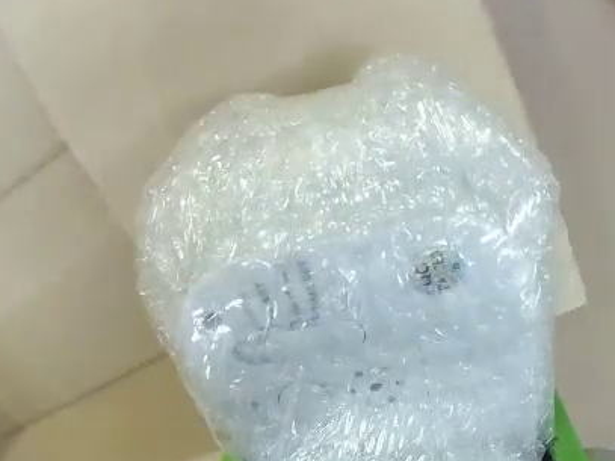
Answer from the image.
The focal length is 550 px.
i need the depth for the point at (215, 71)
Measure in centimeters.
14.2 cm
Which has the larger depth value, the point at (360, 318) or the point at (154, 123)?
The point at (154, 123)
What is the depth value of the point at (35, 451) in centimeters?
29.4 cm
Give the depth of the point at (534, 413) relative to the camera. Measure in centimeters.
10.7 cm
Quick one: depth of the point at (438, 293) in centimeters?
9.5 cm
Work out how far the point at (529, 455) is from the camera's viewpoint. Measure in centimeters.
11.1 cm
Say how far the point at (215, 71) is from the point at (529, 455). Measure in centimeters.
12.5 cm
